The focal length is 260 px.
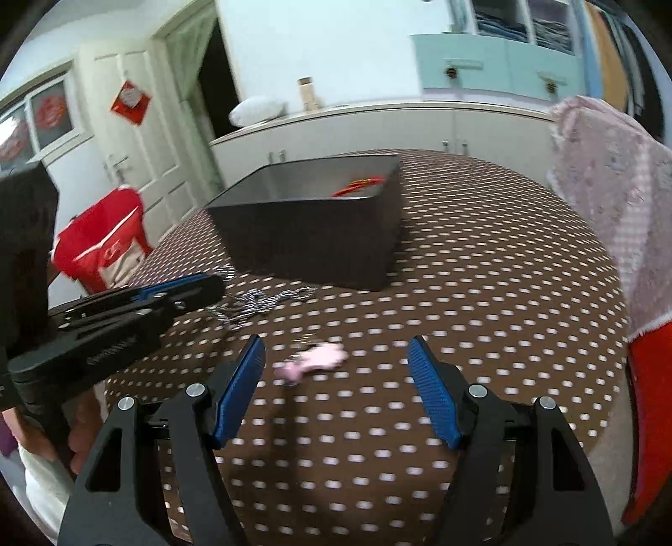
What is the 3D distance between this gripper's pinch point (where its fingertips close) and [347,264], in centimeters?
5.8

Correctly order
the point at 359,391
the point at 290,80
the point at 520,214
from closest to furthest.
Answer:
1. the point at 359,391
2. the point at 520,214
3. the point at 290,80

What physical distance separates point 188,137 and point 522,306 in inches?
99.56

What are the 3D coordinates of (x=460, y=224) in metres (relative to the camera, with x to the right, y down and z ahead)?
(0.115, -0.046, 0.217)

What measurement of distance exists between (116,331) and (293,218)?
119 mm

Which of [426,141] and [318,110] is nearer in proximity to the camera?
[426,141]

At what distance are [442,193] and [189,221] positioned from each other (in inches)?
14.82

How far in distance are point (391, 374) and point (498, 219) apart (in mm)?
186

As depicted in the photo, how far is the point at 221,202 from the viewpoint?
201 millimetres

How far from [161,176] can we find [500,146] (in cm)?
215.5

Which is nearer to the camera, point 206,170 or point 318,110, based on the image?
point 318,110

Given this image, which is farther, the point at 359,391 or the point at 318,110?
the point at 318,110

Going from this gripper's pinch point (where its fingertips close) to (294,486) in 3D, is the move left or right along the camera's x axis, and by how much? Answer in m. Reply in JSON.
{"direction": "left", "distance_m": 0.020}

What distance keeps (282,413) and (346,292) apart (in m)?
0.092

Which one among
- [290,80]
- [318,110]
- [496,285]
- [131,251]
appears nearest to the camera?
[496,285]

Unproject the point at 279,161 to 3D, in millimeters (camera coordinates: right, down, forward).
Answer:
(-252, -509, 1087)

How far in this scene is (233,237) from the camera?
0.643ft

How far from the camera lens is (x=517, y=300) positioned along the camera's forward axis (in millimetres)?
139

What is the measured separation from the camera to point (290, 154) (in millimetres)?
1046

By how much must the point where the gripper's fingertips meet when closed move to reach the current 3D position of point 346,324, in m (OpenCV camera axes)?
(0.006, -0.006, 0.027)

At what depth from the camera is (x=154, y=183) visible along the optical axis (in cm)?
152.2

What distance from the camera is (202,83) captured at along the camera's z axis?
1.689 metres

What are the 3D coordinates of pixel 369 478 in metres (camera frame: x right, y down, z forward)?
(0.015, 0.089, 0.086)

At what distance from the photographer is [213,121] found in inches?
78.40

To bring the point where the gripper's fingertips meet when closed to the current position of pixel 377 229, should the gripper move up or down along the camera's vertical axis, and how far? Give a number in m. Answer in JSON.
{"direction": "up", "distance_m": 0.062}

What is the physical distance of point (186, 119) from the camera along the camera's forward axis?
1738 millimetres

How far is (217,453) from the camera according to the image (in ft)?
0.333
